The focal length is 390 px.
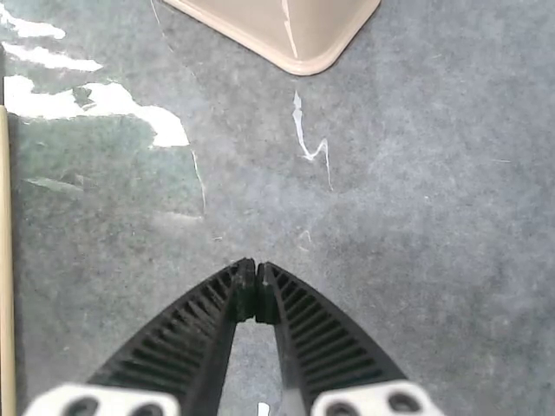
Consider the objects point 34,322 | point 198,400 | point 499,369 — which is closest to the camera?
point 198,400

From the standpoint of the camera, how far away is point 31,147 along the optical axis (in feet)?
0.720

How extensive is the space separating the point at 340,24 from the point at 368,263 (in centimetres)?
12.1

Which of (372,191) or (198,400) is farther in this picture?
(372,191)

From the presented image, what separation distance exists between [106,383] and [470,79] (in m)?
0.197

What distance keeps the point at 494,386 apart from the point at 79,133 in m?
0.235

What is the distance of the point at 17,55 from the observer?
241mm

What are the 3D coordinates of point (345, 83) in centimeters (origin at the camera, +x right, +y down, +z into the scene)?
(3.1, -6.5, 20.3)

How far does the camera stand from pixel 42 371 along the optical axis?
0.597 ft

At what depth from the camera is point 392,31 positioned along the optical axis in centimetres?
20.8

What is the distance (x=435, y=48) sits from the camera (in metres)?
0.201

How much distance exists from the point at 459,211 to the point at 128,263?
157mm

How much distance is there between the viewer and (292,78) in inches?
8.20

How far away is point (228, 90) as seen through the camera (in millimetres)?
212

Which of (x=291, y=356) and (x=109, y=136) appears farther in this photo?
(x=109, y=136)

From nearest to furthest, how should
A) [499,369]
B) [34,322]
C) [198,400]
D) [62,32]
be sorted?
[198,400]
[499,369]
[34,322]
[62,32]

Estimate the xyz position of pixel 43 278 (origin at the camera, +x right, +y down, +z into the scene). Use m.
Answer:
(-0.120, 0.035, 0.195)

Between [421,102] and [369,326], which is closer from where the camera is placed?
[369,326]

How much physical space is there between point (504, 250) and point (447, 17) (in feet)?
0.405

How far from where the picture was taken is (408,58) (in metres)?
0.202

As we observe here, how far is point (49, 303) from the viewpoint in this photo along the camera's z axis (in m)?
0.191

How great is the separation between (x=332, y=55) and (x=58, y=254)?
17.3 centimetres

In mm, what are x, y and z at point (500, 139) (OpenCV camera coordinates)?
(100, -32, 182)
